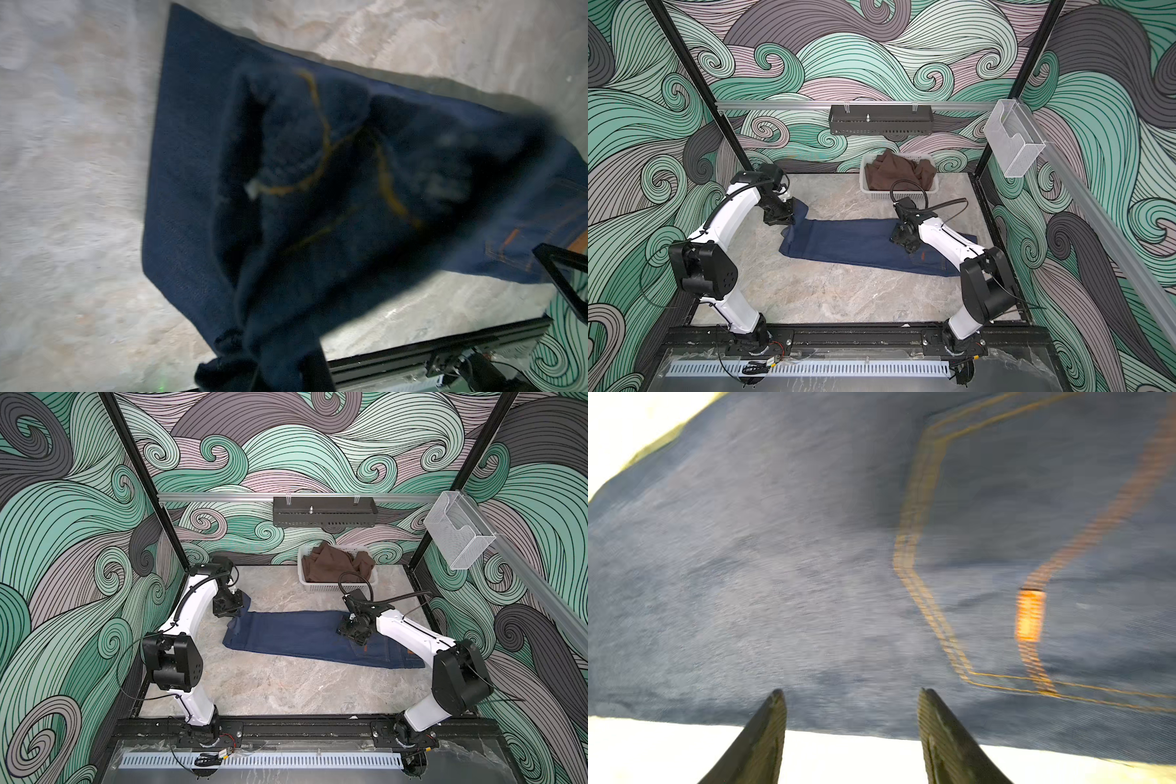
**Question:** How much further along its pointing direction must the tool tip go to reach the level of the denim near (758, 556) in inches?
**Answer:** Something like 4.0 inches.

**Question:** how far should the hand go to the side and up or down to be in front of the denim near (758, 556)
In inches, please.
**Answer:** It needs 2.6 inches left and 0.5 inches up.

